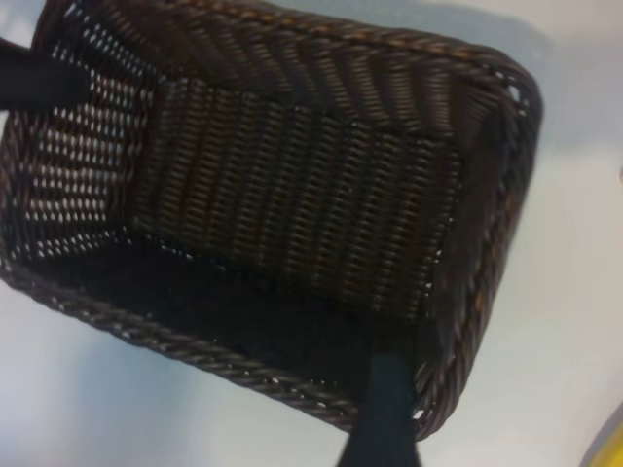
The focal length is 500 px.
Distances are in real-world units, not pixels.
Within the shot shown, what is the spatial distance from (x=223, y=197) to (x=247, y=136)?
0.159 ft

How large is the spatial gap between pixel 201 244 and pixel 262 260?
5.0 centimetres

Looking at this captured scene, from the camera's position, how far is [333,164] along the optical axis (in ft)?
1.129

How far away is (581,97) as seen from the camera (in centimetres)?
33.7

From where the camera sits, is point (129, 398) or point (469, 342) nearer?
point (469, 342)

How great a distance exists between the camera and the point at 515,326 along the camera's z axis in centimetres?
33.6

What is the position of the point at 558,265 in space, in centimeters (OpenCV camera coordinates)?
(16.1, 2.8, 33.3)

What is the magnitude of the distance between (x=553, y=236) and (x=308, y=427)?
8.45 inches

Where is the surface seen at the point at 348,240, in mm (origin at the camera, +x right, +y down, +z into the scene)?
(23, 13, 339)

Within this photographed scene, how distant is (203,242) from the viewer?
369 millimetres

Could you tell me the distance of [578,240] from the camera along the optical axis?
0.331m

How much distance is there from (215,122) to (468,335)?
0.244m

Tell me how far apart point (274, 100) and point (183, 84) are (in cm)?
7.8

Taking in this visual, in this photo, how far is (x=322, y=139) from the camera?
34.9cm

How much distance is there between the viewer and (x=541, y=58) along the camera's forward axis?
0.344 meters

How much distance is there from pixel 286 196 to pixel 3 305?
1.003ft

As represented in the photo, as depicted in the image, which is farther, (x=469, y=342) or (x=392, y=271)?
(x=392, y=271)

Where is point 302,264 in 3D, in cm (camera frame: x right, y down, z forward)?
(-0.9, 2.9, 34.7)

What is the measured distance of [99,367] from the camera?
42.3cm

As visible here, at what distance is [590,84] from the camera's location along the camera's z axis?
335mm
